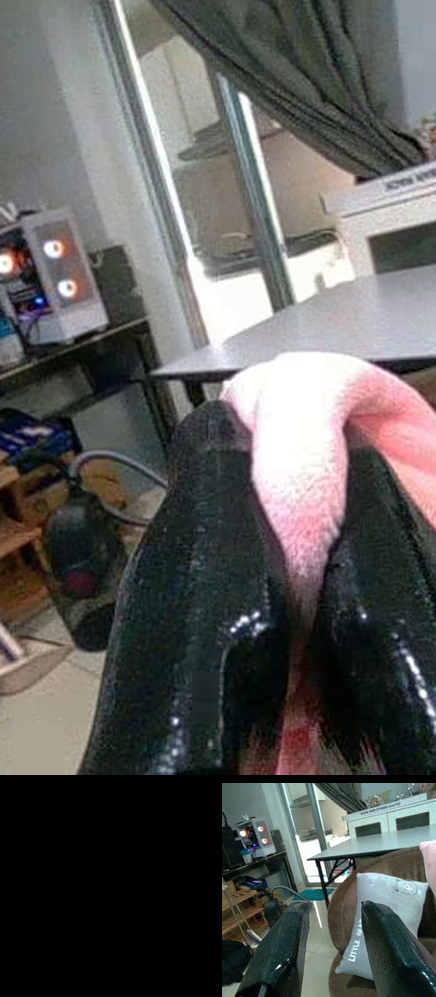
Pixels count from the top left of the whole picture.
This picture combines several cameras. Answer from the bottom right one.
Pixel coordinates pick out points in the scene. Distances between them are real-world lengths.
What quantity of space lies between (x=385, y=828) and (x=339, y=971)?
1.27m

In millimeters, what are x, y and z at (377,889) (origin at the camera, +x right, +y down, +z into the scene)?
(178, 0, 677)

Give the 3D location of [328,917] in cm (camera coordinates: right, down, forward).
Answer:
(-0.3, 11.7, 77.3)

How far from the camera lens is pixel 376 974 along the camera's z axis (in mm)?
82

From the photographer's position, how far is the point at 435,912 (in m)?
0.73

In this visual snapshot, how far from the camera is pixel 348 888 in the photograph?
0.79 m

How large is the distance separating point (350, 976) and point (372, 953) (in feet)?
2.09

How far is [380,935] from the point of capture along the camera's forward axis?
7.4 centimetres

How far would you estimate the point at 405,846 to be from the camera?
92.1 cm

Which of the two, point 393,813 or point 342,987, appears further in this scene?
point 393,813

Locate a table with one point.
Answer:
(377, 840)

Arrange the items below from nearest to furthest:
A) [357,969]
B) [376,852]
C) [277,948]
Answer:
[277,948], [357,969], [376,852]

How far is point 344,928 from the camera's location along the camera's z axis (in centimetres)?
72.7

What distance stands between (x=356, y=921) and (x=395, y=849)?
19.15 inches

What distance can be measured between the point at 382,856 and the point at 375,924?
2.796 ft

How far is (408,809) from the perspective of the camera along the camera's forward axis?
4.558 feet

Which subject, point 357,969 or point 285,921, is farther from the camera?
point 357,969

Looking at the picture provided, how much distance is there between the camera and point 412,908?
630mm
